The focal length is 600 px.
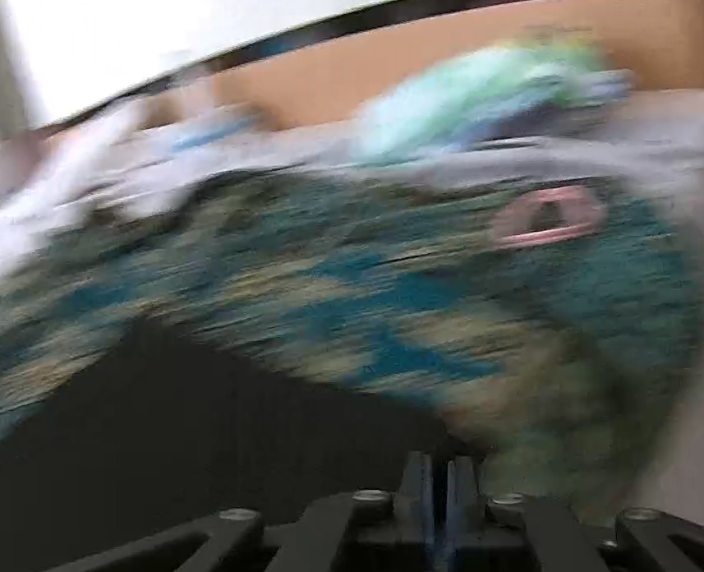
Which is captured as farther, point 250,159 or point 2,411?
point 250,159

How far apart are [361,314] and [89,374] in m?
0.15

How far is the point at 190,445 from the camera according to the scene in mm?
230

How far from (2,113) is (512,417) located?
1831 millimetres

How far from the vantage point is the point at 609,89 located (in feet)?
1.32

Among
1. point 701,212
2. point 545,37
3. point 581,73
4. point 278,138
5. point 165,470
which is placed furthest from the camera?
point 278,138

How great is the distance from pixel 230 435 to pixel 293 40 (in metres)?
0.73

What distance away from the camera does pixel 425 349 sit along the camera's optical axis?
9.44 inches

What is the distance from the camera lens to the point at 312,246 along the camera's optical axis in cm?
36.3

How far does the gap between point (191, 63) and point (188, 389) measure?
84.4 cm

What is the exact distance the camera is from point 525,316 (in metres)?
0.25

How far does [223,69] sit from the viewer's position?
95.5 centimetres

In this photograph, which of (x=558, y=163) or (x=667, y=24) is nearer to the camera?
(x=558, y=163)

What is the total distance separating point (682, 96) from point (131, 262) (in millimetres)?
507

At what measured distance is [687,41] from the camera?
0.50 meters

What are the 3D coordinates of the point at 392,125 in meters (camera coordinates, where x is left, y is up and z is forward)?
(-0.032, 0.135, 0.503)

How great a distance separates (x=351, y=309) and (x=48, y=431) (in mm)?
162

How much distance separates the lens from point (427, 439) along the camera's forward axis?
19.3cm

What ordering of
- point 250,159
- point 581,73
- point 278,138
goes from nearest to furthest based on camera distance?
point 581,73 < point 250,159 < point 278,138

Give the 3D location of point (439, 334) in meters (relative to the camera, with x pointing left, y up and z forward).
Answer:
(-0.035, -0.020, 0.247)

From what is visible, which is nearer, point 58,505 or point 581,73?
point 58,505

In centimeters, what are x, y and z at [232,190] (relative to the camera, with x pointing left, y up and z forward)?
(9.7, 7.7, 48.7)

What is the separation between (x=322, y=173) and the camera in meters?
0.49
